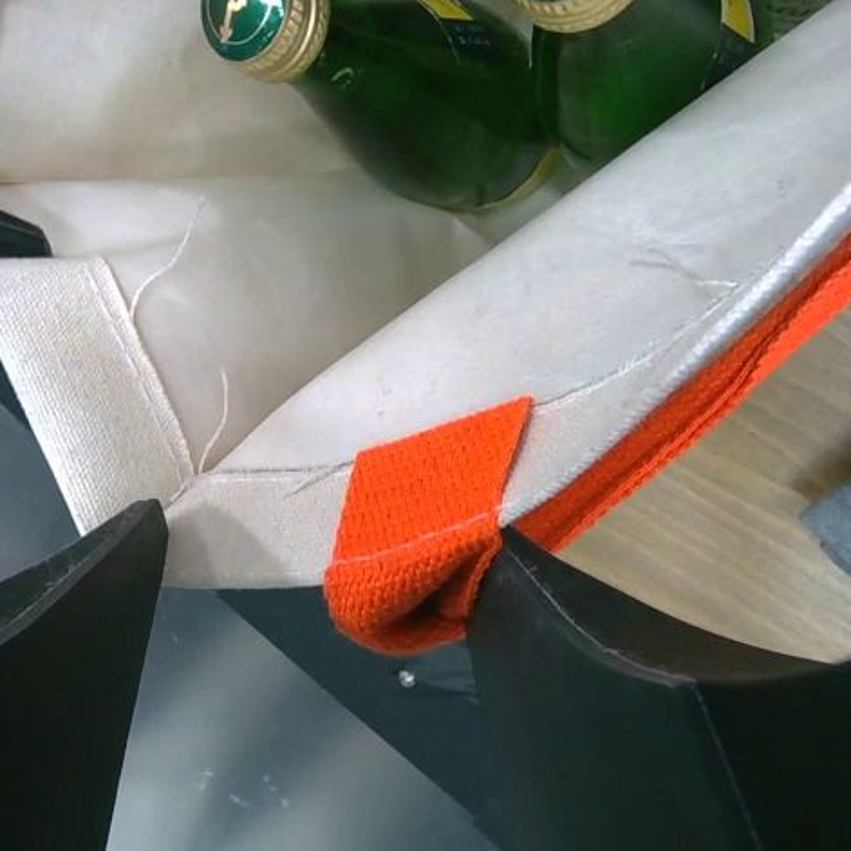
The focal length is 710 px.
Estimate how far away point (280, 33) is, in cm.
15.9
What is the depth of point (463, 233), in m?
0.287
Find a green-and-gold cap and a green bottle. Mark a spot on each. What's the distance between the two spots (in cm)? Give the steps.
Green-and-gold cap: at (266, 28), depth ≈ 15.9 cm
Green bottle: at (414, 74), depth ≈ 19.9 cm
Gap across the image ≈ 3.9 cm
Depth gap = 19.9 - 15.9 = 4.0 cm
Straight-line distance = √(gap across the image² + depth gap²) = √(3.9² + 4.0²) = 5.6 cm
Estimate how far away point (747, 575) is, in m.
0.297
